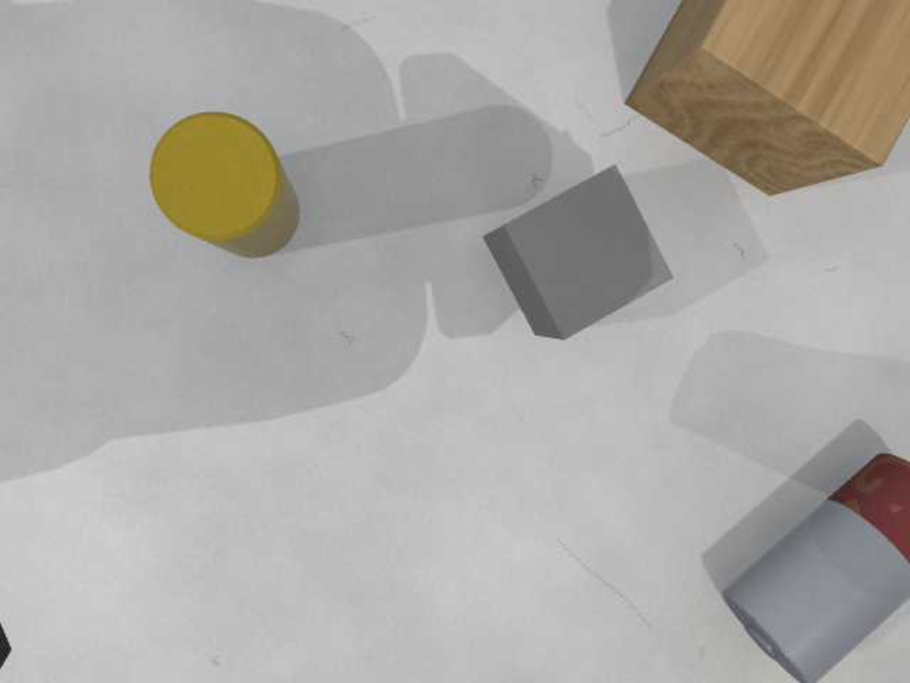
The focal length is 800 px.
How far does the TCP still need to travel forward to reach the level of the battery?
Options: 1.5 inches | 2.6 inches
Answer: 2.6 inches
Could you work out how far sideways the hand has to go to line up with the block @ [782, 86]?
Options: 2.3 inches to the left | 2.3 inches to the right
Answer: 2.3 inches to the right
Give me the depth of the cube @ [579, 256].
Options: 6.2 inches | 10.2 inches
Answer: 6.2 inches
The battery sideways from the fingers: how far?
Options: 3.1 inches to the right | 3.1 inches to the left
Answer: 3.1 inches to the right
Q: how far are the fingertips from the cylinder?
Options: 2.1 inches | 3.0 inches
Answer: 3.0 inches
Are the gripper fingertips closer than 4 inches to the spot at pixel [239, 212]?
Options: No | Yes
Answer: Yes
